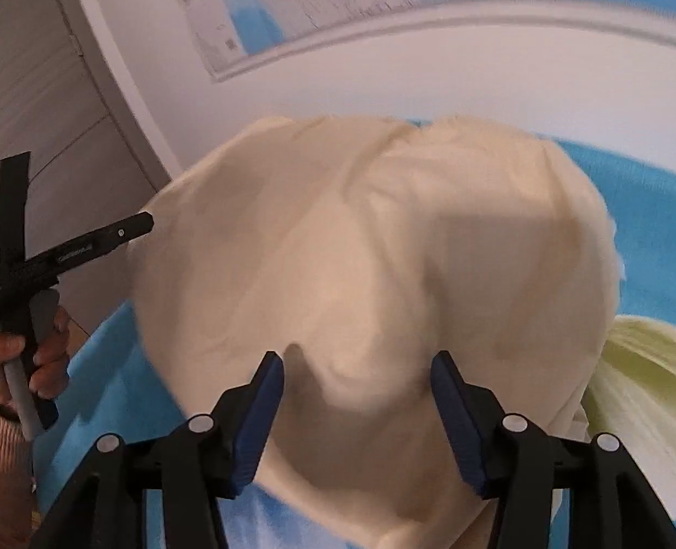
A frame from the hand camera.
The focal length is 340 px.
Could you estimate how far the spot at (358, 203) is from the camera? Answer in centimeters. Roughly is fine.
The depth of the spot at (358, 203) is 14 cm.
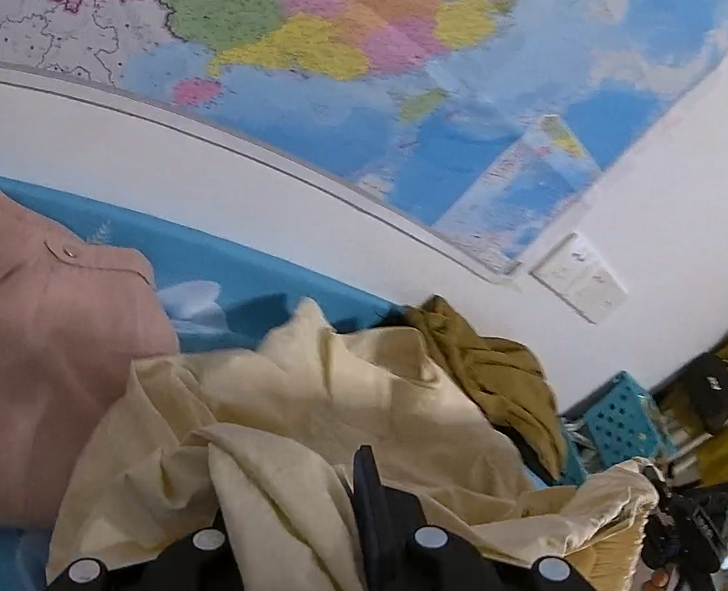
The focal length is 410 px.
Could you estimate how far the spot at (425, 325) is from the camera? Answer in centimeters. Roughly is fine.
The depth of the spot at (425, 325) is 46 cm.
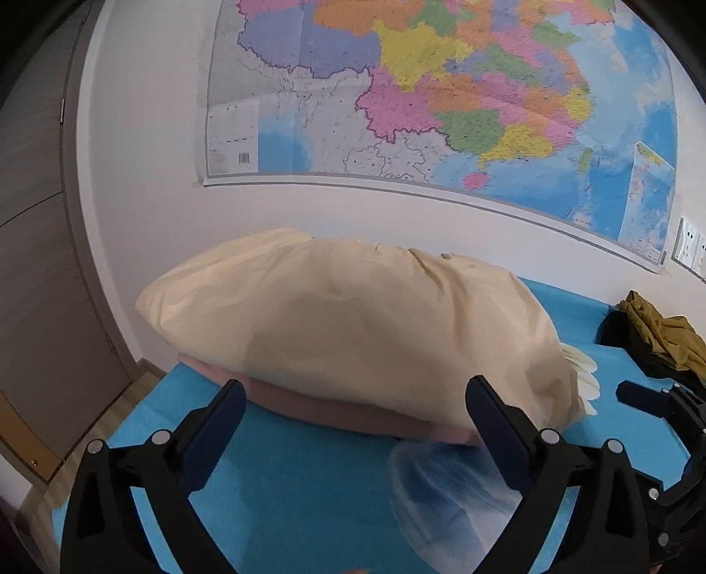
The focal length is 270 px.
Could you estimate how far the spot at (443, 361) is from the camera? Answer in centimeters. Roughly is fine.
The depth of the spot at (443, 361) is 19 cm.
